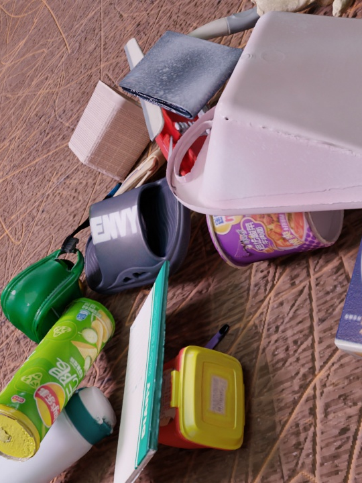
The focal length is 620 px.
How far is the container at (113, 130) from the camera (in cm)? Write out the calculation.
Edges: (129, 98), (94, 169)
True size ~ 11.7 cm
Size in the image = sqrt((129 - 94)**2 + (169 - 98)**2) = 79 px
Depth = focal length * true size / size in the image = 620 * 11.7 / 79 = 91.8 cm
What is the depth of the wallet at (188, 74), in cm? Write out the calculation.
Edges: (119, 85), (242, 49)
True size ~ 14.4 cm
Size in the image = sqrt((242 - 119)**2 + (85 - 49)**2) = 128 px
Depth = focal length * true size / size in the image = 620 * 14.4 / 128 = 69.8 cm
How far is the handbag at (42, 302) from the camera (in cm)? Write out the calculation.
Edges: (80, 252), (13, 325)
True size ~ 13.4 cm
Size in the image = sqrt((80 - 13)**2 + (325 - 252)**2) = 99 px
Depth = focal length * true size / size in the image = 620 * 13.4 / 99 = 83.9 cm
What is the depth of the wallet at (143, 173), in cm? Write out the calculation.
Edges: (155, 144), (114, 195)
True size ~ 8.7 cm
Size in the image = sqrt((155 - 114)**2 + (195 - 144)**2) = 65 px
Depth = focal length * true size / size in the image = 620 * 8.7 / 65 = 83.0 cm
